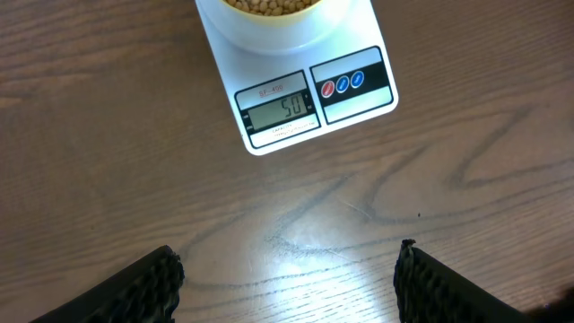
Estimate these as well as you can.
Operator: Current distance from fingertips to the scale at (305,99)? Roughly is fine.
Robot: about 198 millimetres
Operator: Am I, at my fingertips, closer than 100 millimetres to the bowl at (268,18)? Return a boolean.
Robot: false
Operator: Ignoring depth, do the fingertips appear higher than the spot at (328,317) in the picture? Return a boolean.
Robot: true
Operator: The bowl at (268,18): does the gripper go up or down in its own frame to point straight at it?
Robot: up
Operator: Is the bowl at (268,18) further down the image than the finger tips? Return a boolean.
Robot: false
